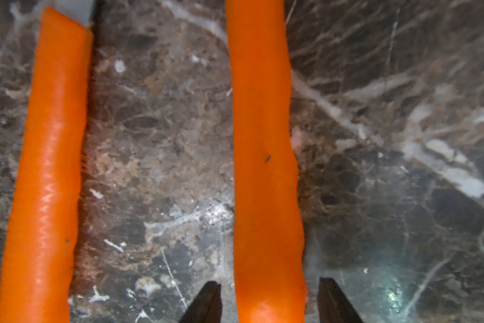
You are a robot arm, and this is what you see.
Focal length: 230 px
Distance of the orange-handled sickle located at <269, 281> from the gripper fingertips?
The gap is 1.1 cm.

